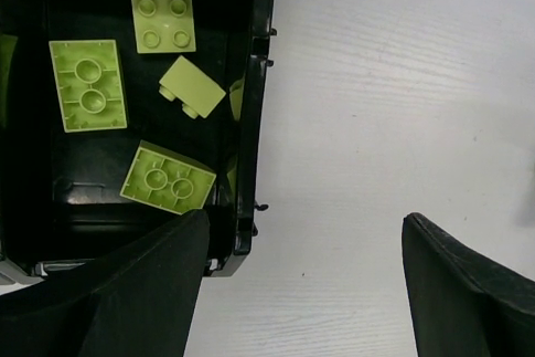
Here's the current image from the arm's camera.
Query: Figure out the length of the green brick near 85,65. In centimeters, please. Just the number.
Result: 4.6
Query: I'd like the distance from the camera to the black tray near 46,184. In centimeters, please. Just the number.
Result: 24.4
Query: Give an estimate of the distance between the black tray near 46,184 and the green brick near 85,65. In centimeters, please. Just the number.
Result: 7.3
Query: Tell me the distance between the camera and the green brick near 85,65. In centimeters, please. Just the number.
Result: 22.6
